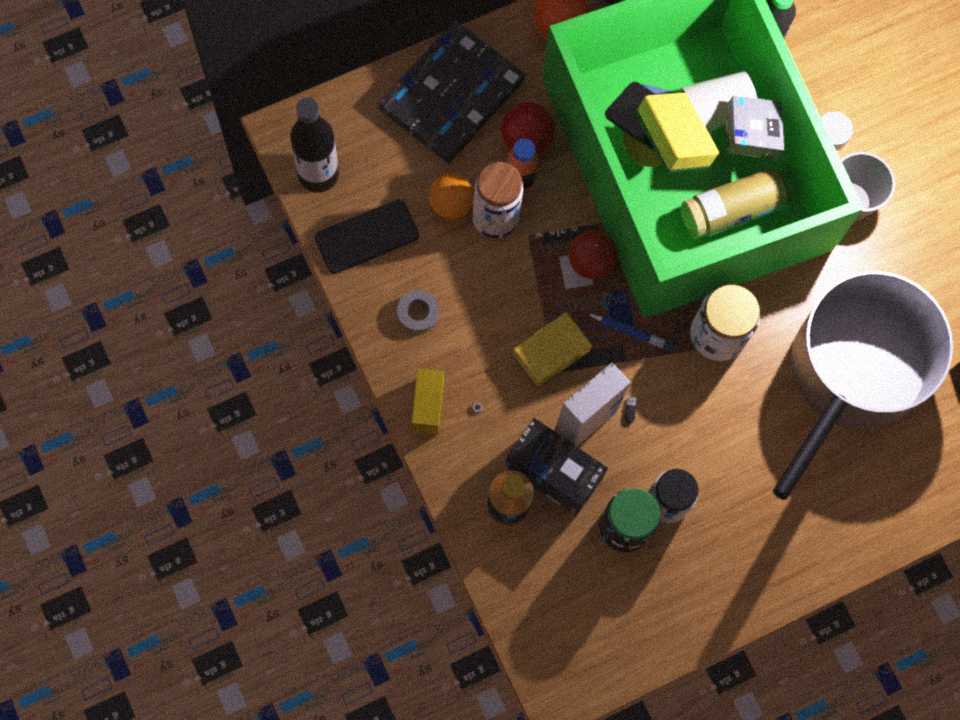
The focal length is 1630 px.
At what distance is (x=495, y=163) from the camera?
7.389ft

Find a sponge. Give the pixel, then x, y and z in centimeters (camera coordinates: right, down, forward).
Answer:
[552, 350], at (10.2, -1.3, 229.3)

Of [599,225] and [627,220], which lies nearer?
[627,220]

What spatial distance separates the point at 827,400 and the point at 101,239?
1.480 meters

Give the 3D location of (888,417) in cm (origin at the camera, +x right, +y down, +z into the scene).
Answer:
(56.0, 7.9, 224.0)

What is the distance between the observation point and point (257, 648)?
9.466 ft

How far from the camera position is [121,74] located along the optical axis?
3.171 meters

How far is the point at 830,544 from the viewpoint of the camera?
7.436 ft

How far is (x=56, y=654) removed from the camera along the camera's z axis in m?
2.871

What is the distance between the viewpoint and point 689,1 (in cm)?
234.0

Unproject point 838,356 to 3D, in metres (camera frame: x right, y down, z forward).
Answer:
(0.512, -0.005, 2.335)

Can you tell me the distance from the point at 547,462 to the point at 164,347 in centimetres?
107.5

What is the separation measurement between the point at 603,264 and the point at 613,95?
0.290m

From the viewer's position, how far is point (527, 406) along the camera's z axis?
2.305 meters

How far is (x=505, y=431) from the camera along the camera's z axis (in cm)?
229.5

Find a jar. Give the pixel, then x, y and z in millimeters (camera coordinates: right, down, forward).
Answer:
(725, 322), at (334, -51, 2226)

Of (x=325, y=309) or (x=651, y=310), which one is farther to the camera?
(x=325, y=309)

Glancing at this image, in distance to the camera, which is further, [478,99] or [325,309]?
[325,309]

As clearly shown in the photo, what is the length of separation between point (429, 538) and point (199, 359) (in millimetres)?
541
